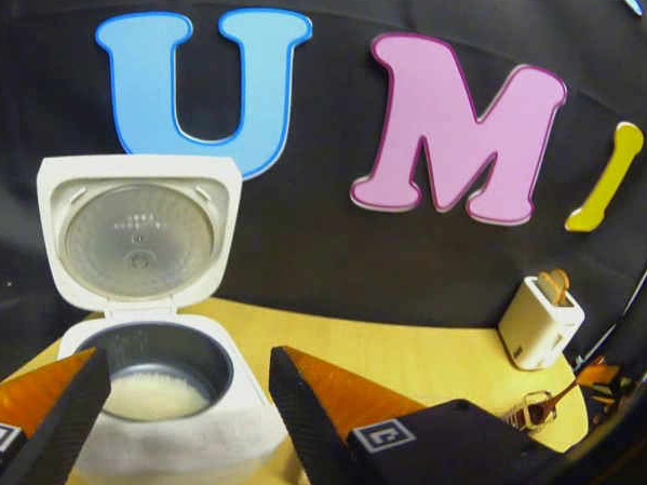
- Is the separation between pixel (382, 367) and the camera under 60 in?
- Yes.
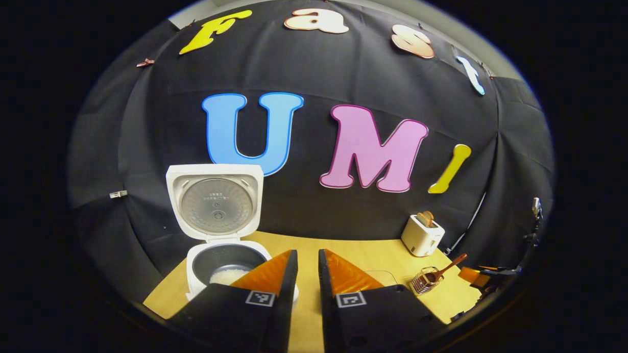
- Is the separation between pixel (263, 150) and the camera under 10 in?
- No.
